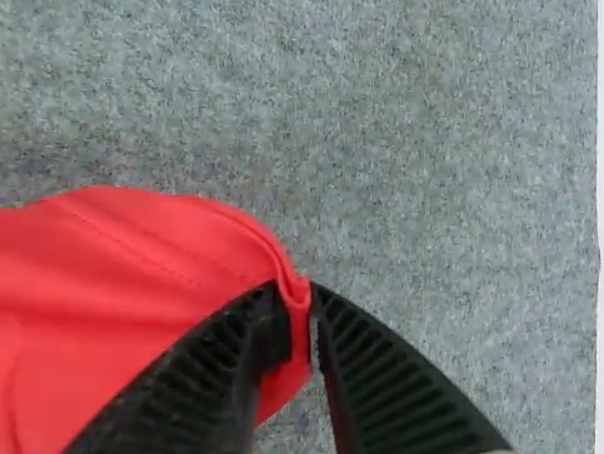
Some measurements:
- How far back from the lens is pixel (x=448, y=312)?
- around 29.5 cm
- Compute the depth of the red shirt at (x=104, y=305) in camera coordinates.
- around 17.1 cm
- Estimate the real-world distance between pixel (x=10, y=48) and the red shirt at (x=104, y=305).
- around 11.4 cm
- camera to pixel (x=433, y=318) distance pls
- around 29.2 cm
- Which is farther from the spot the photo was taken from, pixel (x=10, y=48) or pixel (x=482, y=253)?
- pixel (x=482, y=253)
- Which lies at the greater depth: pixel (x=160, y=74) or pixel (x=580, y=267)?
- pixel (x=580, y=267)
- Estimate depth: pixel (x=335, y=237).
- around 26.9 cm
